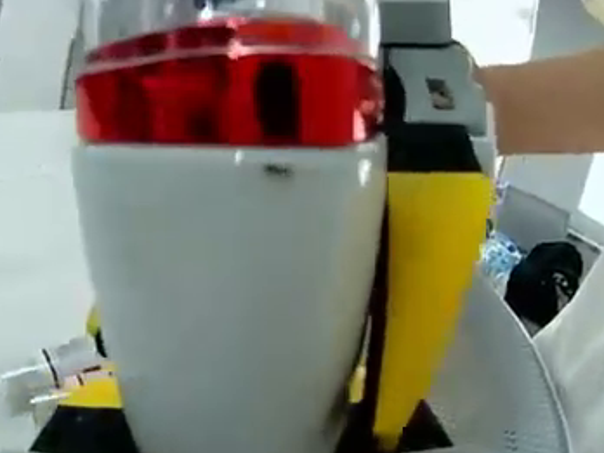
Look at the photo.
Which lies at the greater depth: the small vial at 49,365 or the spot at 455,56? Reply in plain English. The small vial at 49,365.
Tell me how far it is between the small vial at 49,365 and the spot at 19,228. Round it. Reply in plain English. Roughly 26 centimetres.
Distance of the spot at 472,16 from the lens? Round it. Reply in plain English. Around 191 centimetres.
